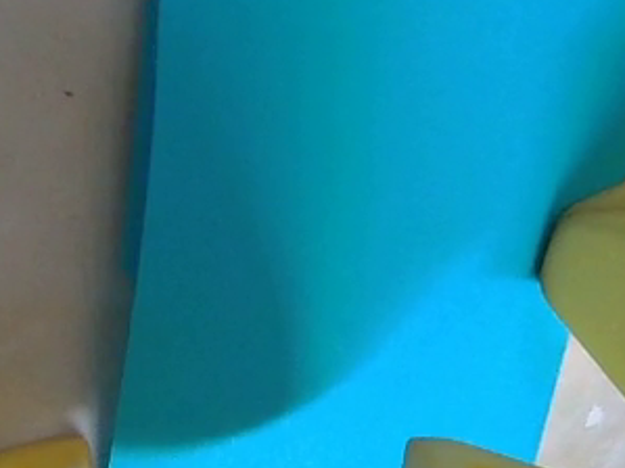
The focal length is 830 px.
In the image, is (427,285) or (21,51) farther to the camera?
(427,285)

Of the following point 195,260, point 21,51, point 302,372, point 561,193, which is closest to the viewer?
point 21,51

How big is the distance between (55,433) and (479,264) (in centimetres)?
6.8

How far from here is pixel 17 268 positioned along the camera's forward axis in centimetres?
7.7

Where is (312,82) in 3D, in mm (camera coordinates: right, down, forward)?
(0, -17, 91)

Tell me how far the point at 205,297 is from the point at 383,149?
1.14 inches

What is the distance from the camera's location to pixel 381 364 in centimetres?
12.2

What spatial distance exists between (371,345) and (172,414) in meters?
0.032

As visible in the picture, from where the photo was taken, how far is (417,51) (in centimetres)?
10.0

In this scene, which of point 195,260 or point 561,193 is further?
point 561,193

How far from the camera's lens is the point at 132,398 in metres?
0.093

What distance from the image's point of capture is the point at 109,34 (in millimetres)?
73

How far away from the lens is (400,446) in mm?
135

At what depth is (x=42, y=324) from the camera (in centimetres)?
8.1

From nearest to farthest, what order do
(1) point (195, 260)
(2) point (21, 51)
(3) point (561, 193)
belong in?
(2) point (21, 51) → (1) point (195, 260) → (3) point (561, 193)

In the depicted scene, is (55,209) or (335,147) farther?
(335,147)

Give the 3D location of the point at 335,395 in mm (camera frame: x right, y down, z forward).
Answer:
(3, 23, 119)

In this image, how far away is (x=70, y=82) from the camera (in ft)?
0.236

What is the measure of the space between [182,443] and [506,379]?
6.8 cm

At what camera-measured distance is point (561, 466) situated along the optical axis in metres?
0.182

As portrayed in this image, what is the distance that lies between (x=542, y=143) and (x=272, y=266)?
5.0cm

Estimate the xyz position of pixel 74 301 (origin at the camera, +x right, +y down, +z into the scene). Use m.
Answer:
(-0.024, 0.007, 0.083)
